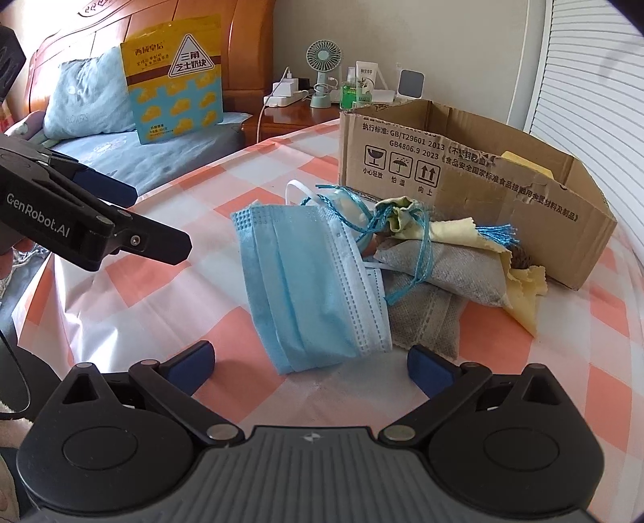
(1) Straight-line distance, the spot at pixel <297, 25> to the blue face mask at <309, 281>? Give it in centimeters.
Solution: Approx. 104.0 centimeters.
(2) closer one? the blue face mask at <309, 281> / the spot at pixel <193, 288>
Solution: The blue face mask at <309, 281>.
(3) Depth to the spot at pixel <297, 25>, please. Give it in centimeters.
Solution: Approx. 74.5 centimeters.
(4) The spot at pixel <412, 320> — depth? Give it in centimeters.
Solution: Approx. 15.5 centimeters.
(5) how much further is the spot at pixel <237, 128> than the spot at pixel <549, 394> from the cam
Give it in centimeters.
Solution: Approx. 62.8 centimeters.
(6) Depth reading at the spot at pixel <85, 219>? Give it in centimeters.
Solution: Approx. 7.8 centimeters.
